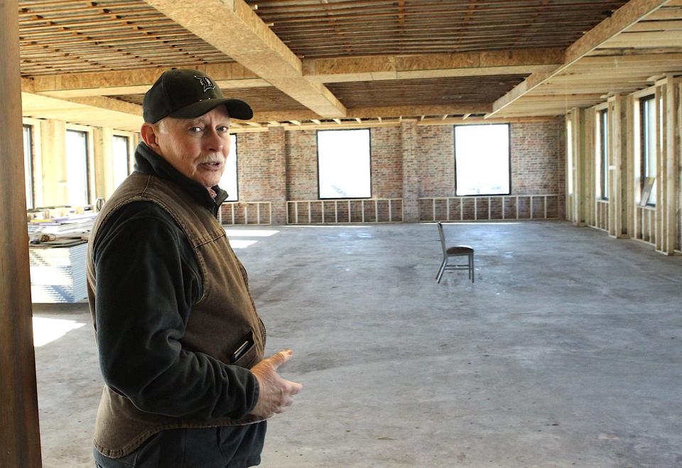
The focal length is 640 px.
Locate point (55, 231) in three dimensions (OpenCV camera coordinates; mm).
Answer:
(-4473, -33, 10031)

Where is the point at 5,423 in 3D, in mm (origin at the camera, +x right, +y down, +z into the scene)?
(-809, 457, 1545)

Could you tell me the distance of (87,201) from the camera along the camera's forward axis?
18047 mm

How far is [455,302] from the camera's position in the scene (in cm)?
787

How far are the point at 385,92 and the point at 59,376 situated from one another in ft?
34.1

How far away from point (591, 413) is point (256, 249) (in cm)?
1068

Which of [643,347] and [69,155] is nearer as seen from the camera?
[643,347]

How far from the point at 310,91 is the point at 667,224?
6.71 m

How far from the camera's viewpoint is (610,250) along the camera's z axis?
12.2m

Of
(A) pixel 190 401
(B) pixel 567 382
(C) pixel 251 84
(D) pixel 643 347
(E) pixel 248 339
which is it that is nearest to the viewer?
(A) pixel 190 401

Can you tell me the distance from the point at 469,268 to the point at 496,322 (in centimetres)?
266

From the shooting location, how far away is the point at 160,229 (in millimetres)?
1393

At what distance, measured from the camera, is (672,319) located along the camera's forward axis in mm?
6664

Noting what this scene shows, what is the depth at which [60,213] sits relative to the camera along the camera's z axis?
1209 cm

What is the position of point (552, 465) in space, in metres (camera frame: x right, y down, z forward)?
(1.13, 1.24, 3.44)

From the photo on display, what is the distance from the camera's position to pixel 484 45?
8859mm

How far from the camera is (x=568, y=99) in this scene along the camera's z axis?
14.6 metres

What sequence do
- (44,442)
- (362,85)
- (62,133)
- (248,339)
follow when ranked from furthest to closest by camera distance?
(62,133)
(362,85)
(44,442)
(248,339)

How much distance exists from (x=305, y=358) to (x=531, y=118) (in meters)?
16.4

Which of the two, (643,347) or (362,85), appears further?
(362,85)

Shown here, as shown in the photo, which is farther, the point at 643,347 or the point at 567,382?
the point at 643,347

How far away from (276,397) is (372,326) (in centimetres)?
530

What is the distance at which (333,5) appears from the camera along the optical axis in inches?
259
